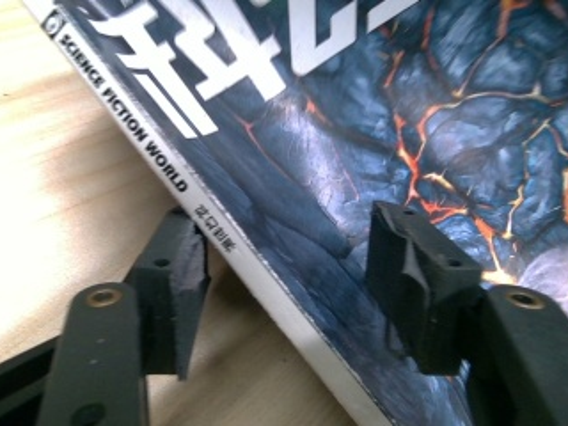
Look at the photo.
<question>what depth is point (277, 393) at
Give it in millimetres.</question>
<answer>111 mm</answer>
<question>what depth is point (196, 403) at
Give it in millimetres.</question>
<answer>101 mm</answer>
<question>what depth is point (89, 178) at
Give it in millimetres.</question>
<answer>118 mm</answer>
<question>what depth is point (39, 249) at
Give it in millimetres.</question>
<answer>103 mm</answer>
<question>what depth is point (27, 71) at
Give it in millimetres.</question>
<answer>127 mm</answer>
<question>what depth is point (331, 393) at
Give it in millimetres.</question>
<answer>117 mm</answer>
